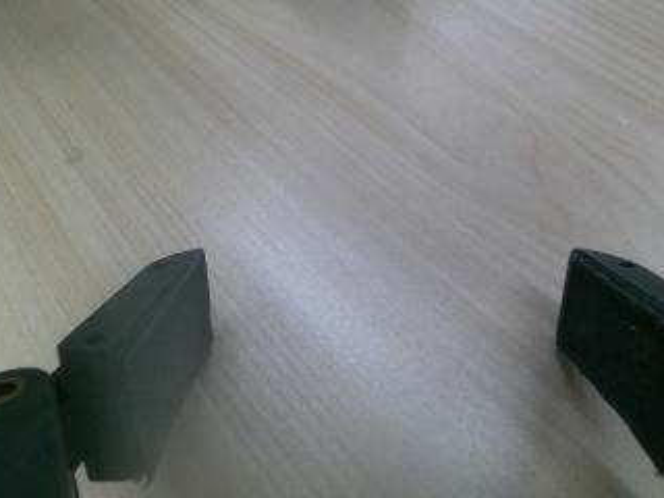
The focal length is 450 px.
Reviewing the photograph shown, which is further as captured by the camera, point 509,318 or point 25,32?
point 25,32

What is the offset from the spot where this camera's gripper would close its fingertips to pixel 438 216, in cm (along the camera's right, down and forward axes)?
(1.6, -1.5, 0.6)

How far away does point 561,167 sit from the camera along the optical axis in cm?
12.5

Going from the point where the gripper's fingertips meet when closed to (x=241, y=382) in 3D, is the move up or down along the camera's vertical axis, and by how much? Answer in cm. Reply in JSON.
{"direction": "down", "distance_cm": 2.3}

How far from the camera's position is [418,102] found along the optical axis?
138 millimetres

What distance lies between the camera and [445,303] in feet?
0.349

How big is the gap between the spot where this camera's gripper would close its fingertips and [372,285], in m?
0.004

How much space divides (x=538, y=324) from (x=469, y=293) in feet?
0.055

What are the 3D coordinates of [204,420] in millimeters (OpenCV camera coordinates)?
(-27, 36, 96)

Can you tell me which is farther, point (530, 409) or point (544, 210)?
point (544, 210)

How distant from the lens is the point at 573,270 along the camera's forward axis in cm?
8.1

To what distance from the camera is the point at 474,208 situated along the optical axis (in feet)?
0.391

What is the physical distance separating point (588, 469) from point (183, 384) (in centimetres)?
8.0

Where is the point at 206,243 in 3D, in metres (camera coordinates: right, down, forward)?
(-0.032, -0.001, 0.116)

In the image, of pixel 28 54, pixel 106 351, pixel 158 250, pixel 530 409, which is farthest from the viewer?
pixel 28 54

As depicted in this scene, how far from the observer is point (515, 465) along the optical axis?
8.9 centimetres

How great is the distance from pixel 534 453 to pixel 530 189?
0.220 ft

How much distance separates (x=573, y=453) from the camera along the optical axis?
0.090 metres

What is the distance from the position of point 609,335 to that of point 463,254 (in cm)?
4.3

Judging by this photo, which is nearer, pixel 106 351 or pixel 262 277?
pixel 106 351

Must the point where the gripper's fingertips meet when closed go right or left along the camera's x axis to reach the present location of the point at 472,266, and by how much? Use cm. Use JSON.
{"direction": "right", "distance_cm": 2.3}

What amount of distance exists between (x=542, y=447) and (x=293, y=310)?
6.0 cm

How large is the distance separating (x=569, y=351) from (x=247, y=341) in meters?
0.072

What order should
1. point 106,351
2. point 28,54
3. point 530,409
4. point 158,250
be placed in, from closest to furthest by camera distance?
point 106,351, point 530,409, point 158,250, point 28,54

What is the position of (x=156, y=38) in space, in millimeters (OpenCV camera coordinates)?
(-60, -73, 156)

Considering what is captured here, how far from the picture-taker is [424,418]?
0.094 meters

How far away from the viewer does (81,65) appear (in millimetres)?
151
